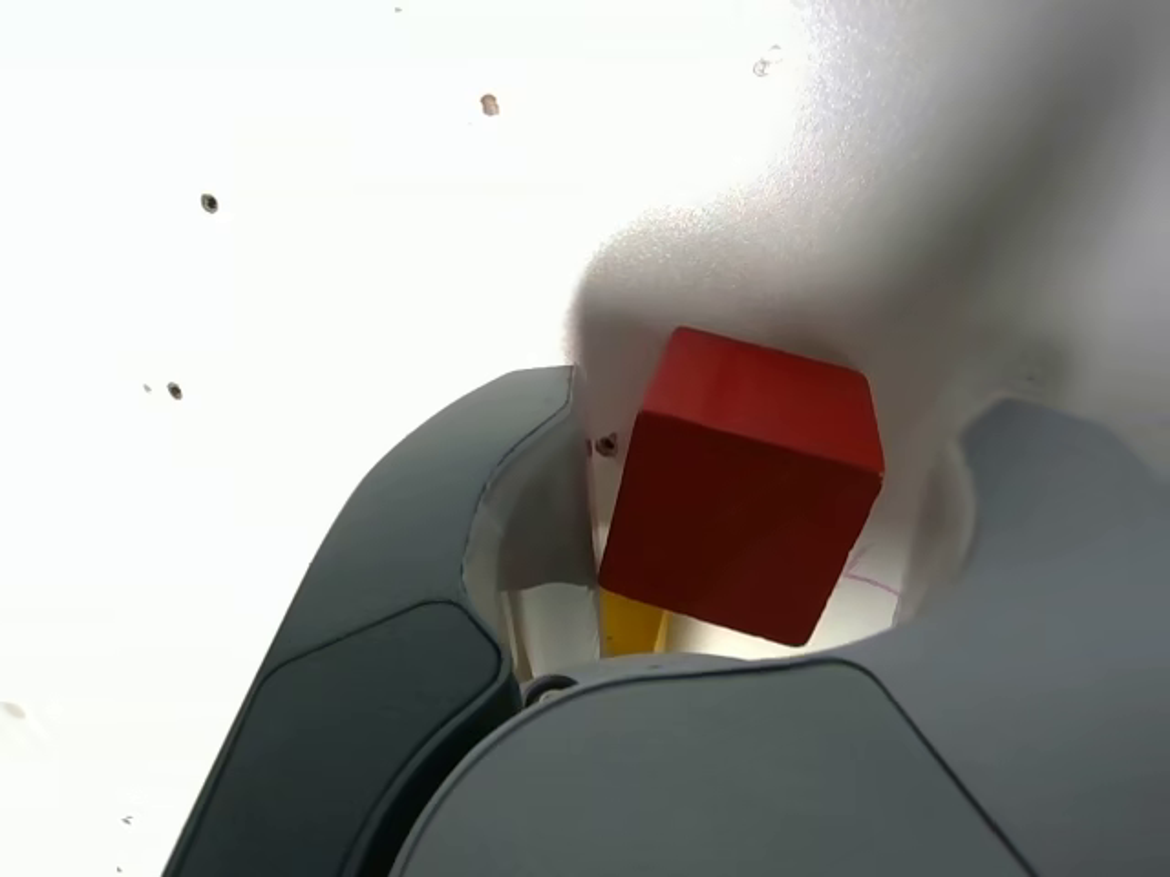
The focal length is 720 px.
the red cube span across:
0.038 m
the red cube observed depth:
0.112 m
